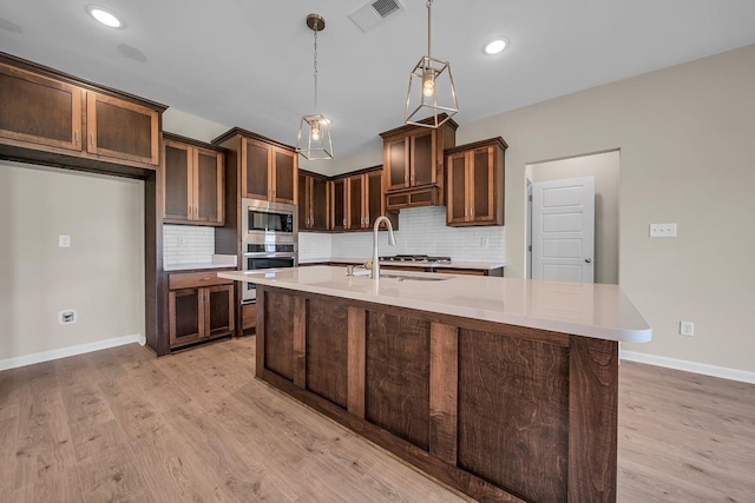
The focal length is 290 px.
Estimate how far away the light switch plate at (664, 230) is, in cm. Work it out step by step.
Edge pixels: (649, 230), (677, 230)
Actual size ≈ 26.7 cm
Size in pixels = 677 − 649 = 28 px
Distance from the camera = focal length × actual size / size in pixels = 290 × 26.7 / 28 = 276.5 cm
